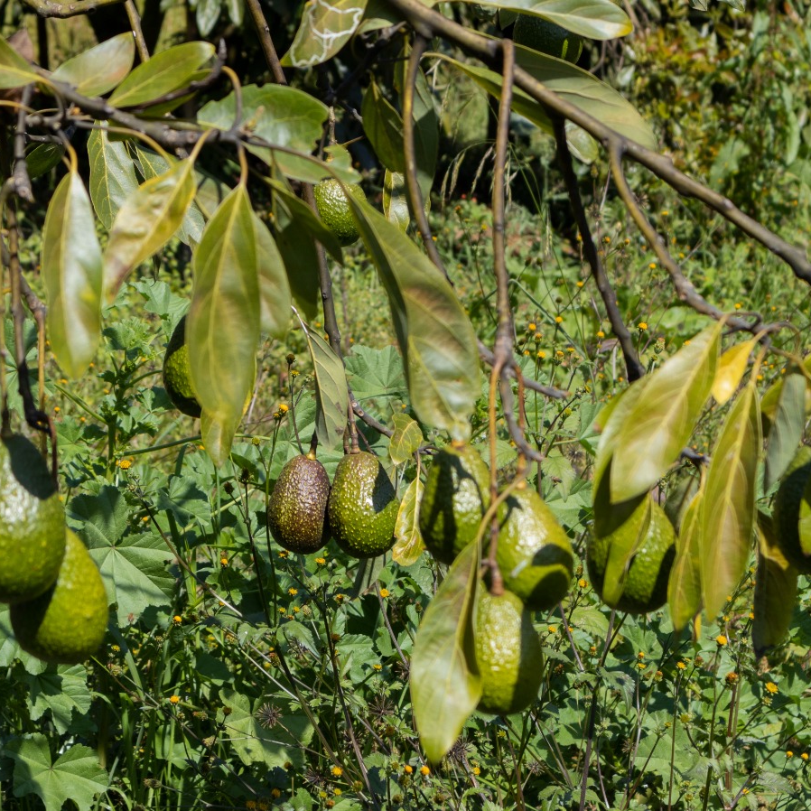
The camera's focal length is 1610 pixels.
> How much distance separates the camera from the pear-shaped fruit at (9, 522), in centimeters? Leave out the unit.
91.5
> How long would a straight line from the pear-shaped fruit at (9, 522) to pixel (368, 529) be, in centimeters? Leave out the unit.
34.0
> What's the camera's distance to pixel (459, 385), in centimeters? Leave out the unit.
91.9
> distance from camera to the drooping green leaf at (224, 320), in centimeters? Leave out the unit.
90.0
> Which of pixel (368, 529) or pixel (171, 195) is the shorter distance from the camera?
pixel (171, 195)
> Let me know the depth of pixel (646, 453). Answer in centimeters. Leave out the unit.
86.3
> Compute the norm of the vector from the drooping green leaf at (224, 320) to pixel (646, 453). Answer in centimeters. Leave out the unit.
24.3
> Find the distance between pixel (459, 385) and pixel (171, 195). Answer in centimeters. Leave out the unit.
19.4
